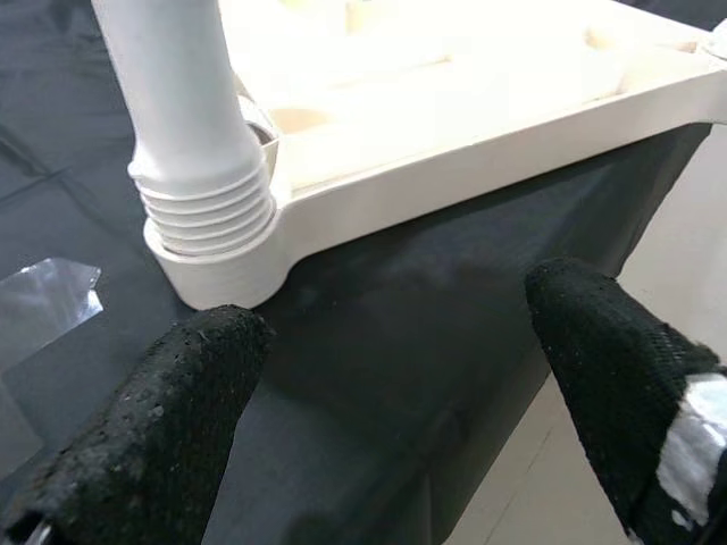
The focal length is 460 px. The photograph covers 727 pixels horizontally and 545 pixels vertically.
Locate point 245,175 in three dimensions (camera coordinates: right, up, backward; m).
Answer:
(-0.048, 0.040, -0.186)

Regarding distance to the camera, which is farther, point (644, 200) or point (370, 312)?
point (644, 200)

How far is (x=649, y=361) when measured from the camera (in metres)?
0.064

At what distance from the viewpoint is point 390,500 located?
19.0 centimetres

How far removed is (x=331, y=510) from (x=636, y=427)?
0.145 m

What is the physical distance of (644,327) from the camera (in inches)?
2.71

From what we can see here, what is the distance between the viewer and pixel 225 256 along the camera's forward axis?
202 mm

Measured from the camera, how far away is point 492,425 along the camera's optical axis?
22.4cm

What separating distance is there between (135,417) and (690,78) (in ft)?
1.165

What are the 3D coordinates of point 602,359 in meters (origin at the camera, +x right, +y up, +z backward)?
(0.038, -0.014, -0.074)

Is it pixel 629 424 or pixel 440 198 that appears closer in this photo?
pixel 629 424

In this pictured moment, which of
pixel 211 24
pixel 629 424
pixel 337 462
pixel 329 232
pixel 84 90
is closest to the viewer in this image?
pixel 629 424

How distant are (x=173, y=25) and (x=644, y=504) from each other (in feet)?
0.552

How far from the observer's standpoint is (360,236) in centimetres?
26.8

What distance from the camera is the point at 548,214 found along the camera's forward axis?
0.280 m

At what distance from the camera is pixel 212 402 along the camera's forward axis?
0.247 feet

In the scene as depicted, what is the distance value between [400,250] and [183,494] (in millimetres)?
208

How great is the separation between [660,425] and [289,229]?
0.189 metres

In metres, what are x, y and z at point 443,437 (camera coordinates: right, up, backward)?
(0.035, -0.073, -0.207)

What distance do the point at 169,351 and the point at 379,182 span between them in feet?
0.591

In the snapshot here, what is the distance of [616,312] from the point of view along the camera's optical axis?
74 millimetres

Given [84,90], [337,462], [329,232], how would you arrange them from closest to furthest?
[337,462], [329,232], [84,90]

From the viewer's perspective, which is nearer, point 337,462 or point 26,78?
point 337,462
